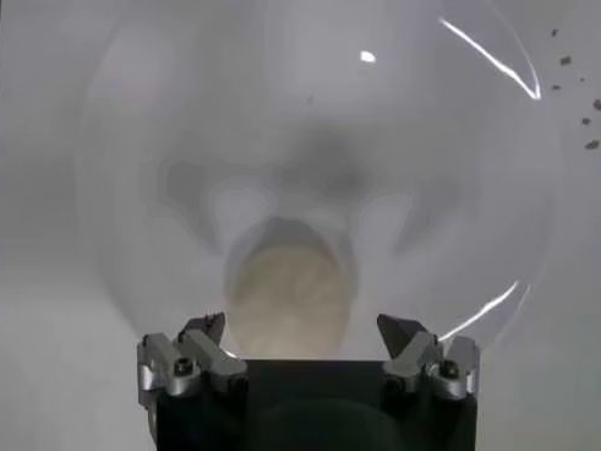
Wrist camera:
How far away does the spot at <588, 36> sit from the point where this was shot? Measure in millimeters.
303

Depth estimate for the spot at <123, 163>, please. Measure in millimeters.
267

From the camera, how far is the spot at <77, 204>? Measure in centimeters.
26.0

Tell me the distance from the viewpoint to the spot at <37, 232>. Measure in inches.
10.8

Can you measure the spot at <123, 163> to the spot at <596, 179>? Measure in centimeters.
33.7

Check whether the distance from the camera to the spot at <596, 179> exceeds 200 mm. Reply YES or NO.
YES

